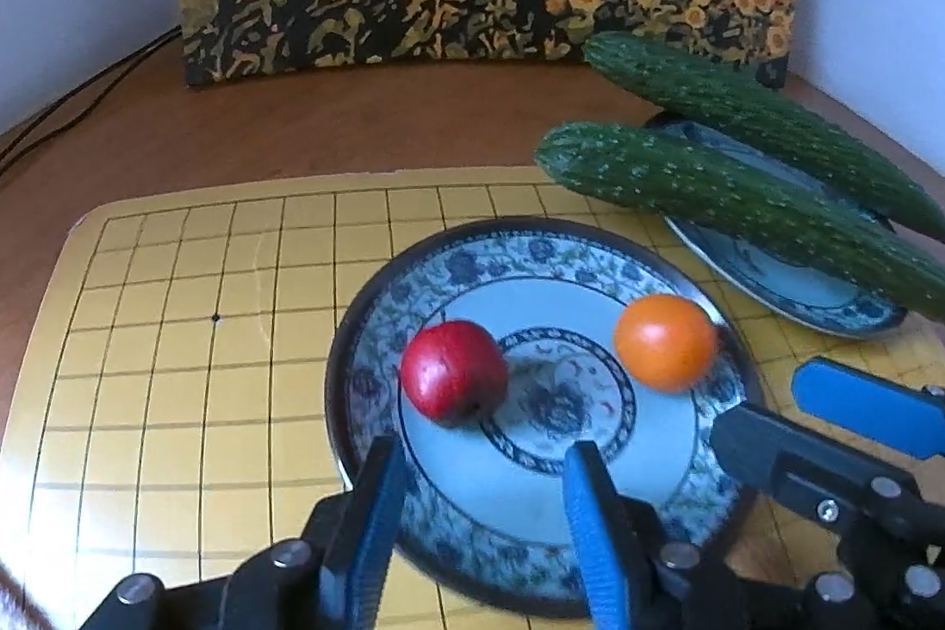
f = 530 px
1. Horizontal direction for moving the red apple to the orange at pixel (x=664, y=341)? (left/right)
Right.
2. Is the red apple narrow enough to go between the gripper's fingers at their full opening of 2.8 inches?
Yes.
